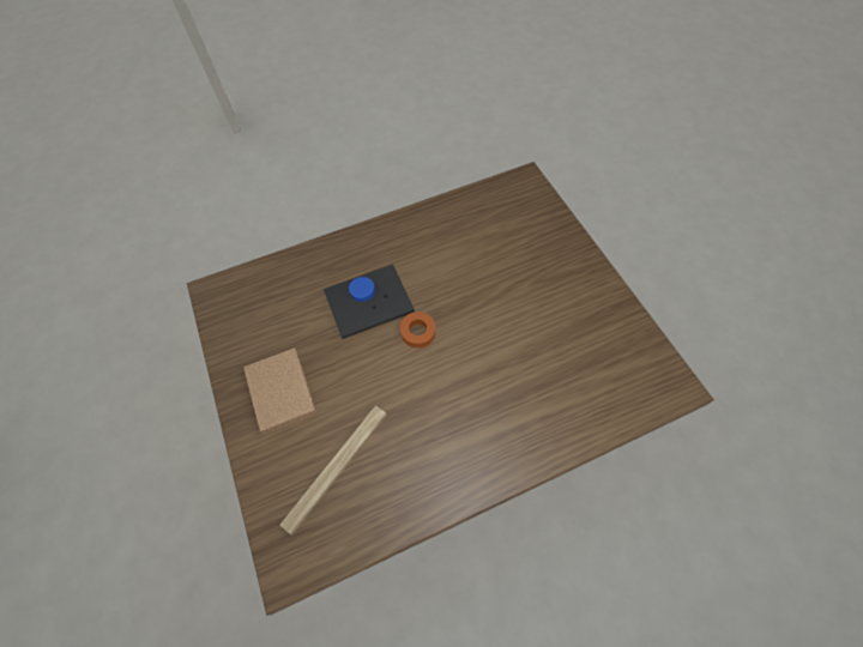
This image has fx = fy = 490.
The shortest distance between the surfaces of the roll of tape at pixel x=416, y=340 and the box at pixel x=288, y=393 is 177 mm.
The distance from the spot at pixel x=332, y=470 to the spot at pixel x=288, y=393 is 147 mm.
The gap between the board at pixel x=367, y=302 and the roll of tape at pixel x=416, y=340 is 10 mm.
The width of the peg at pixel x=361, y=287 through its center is 45 mm.
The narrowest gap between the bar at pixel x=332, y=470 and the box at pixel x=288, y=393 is 73 mm.
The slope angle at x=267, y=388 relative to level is 0 degrees.
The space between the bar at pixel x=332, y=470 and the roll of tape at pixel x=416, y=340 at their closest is 123 mm.
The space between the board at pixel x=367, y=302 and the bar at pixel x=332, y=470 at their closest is 142 mm.
